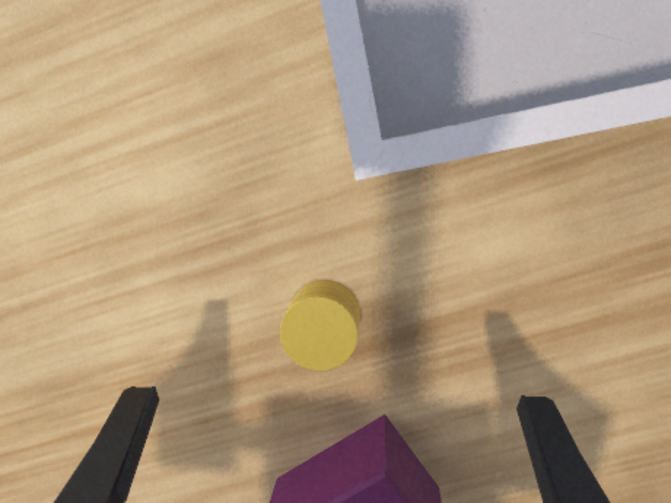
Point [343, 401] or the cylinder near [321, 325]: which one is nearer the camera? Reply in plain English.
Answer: Between the cylinder near [321, 325] and point [343, 401], the nearer to the camera turns out to be the cylinder near [321, 325].
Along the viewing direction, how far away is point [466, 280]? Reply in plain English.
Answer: Point [466, 280] has a depth from the camera of 7.9 inches.
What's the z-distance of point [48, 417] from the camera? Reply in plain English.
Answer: From the lens, point [48, 417] is about 9.0 inches away.
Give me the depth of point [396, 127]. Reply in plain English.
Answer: The estimated depth of point [396, 127] from the camera is 7.4 inches.
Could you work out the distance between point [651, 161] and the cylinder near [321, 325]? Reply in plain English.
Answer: The direct distance between point [651, 161] and the cylinder near [321, 325] works out to 5.0 inches.
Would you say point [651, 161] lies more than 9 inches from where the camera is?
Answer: Nope
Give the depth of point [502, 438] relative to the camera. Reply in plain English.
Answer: The camera depth at point [502, 438] is 8.3 inches.
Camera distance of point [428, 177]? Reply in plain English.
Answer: The distance between the lens and point [428, 177] is 7.6 inches.
